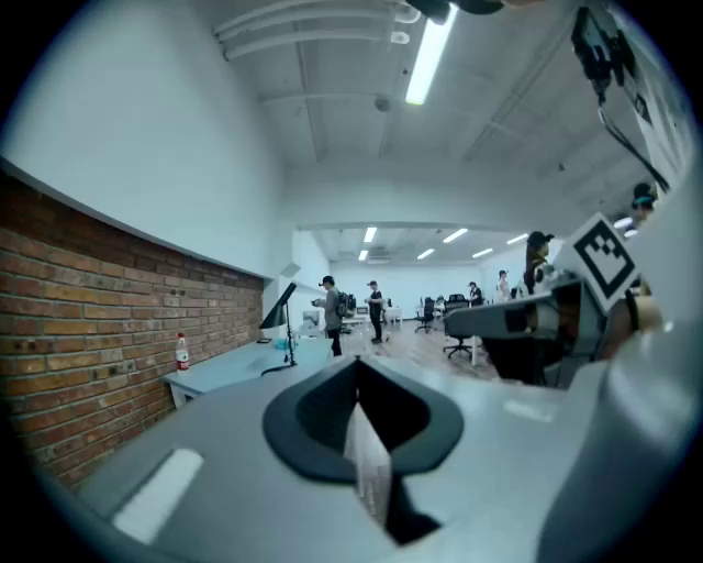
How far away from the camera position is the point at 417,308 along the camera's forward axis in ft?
17.550

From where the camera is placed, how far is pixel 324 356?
1.120 meters

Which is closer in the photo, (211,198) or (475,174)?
(211,198)

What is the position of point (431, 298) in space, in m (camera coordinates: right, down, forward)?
(2.651, 0.705, 5.293)

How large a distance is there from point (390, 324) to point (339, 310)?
3.953 m

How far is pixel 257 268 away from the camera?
1447mm

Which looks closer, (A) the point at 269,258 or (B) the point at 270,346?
(B) the point at 270,346

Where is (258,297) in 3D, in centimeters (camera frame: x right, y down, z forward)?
(-103.8, 21.6, 167.3)

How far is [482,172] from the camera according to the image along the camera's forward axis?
2253 millimetres

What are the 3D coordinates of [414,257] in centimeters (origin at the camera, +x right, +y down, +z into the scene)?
(208.5, -67.8, 538.7)

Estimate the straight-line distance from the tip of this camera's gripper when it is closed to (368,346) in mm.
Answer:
4063

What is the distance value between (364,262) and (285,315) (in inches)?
190.15

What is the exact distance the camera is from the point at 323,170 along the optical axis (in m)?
2.121

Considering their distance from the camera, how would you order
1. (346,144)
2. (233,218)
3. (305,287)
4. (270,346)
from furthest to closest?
1. (305,287)
2. (346,144)
3. (270,346)
4. (233,218)

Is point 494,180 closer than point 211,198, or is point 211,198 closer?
point 211,198

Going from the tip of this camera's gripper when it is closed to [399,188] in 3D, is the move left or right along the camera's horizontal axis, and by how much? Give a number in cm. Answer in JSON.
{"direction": "right", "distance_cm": 64.4}

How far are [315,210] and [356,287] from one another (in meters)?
3.670

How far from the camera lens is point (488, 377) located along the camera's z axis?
5.314ft

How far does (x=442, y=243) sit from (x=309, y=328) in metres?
4.634

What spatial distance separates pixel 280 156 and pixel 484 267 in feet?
22.760

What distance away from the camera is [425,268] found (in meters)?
5.546

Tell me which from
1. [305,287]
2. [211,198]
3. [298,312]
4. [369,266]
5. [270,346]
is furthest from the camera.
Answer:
[369,266]

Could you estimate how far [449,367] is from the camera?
2.187 metres

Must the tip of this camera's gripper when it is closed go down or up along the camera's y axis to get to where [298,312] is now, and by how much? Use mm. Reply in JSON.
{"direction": "down", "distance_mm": 567}

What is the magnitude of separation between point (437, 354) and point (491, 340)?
340.0 cm

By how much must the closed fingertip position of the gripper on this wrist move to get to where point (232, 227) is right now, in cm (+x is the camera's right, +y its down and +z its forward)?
(-90.4, -43.1, 93.3)

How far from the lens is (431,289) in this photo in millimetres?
5445
